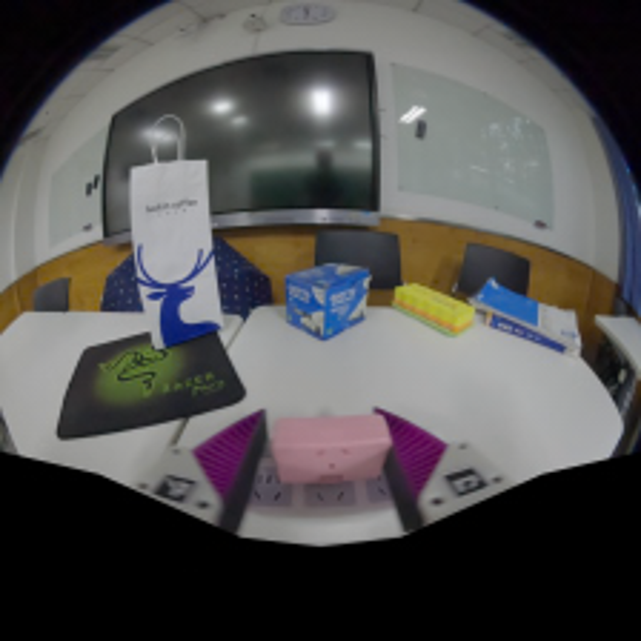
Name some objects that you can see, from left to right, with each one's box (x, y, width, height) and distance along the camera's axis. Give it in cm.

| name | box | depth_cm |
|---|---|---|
| black mouse pad | [57, 335, 189, 103] | 26.0 |
| white paper bag | [129, 117, 94, 232] | 31.9 |
| white power strip | [249, 455, 143, 60] | 14.0 |
| blue box | [286, 263, 86, 78] | 36.1 |
| black chair | [315, 229, 86, 60] | 116.0 |
| yellow sponge pack | [392, 283, 83, 52] | 41.8 |
| black chair | [452, 243, 77, 55] | 114.6 |

